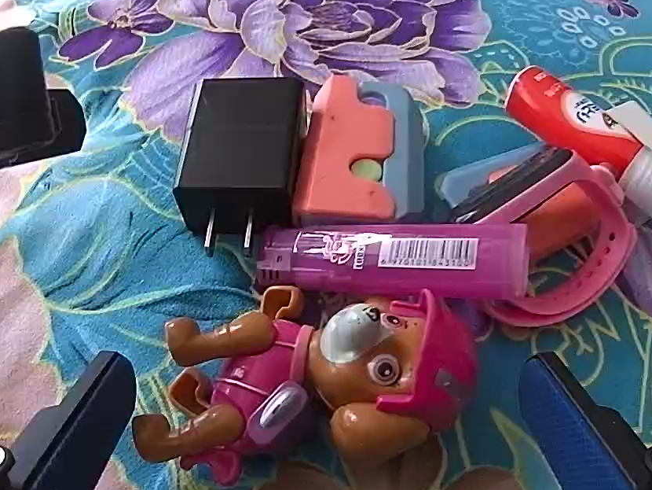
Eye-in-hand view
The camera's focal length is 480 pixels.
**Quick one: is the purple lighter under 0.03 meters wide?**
Yes.

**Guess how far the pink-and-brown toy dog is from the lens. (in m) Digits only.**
0.105

